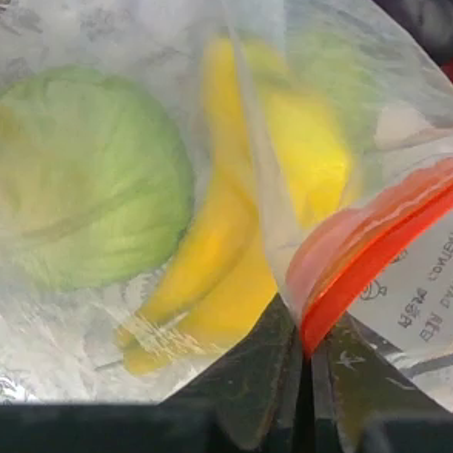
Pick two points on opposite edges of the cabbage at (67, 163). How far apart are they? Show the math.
True size: about 10.0 cm
Opposite edges: (43, 72), (101, 285)
Apparent size = sqrt((101 - 43)^2 + (285 - 72)^2) = 221 px
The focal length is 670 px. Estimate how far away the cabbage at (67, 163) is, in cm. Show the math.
Depth = focal length * true size / apparent size = 670 * 10.0 / 221 = 30.3 cm
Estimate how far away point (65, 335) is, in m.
0.307
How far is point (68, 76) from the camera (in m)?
0.297
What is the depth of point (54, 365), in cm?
32.1
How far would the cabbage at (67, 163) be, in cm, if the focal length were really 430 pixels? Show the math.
Depth = focal length * true size / apparent size = 430 * 10.0 / 221 = 19.5 cm
